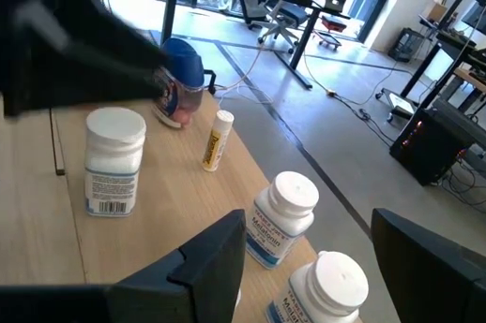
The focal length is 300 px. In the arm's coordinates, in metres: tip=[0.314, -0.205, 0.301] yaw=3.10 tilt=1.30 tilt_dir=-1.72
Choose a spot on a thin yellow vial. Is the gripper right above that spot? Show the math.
Thin yellow vial: pixel (217, 140)
Going straight down, the gripper lands: below the picture
Gap right in the picture: about -0.043 m
Gap up in the picture: about 0.185 m
Picture right, in the arm's axes = (cos(yaw), sin(yaw)) = (cos(3.10), sin(3.10)) = (-0.999, 0.042)
Picture up, in the arm's axes = (-sin(yaw), cos(yaw)) = (-0.042, -0.999)
Move = gap right * picture right + gap up * picture up = -0.043 * (-0.999, 0.042) + 0.185 * (-0.042, -0.999) = (0.035, -0.187) m
Target = tip + move = (0.314, -0.205) + (0.035, -0.187) = (0.349, -0.392) m
Length of the move = sqrt(0.035^2 + (-0.187)^2) = 0.190 m
Lined up (within 0.02 m)? 0.190 >= 0.02, so no
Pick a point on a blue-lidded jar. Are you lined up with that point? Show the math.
Blue-lidded jar: pixel (181, 69)
Going straight down, the gripper lands: below the picture
Gap right in the picture: about -0.101 m
Gap up in the picture: about 0.244 m
Picture right, in the arm's axes = (cos(yaw), sin(yaw)) = (cos(3.10), sin(3.10)) = (-0.999, 0.042)
Picture up, in the arm's axes = (-sin(yaw), cos(yaw)) = (-0.042, -0.999)
Move = gap right * picture right + gap up * picture up = -0.101 * (-0.999, 0.042) + 0.244 * (-0.042, -0.999) = (0.091, -0.248) m
Target = tip + move = (0.314, -0.205) + (0.091, -0.248) = (0.405, -0.453) m
Length of the move = sqrt(0.091^2 + (-0.248)^2) = 0.264 m
Lined up (within 0.02 m)? 0.264 >= 0.02, so no
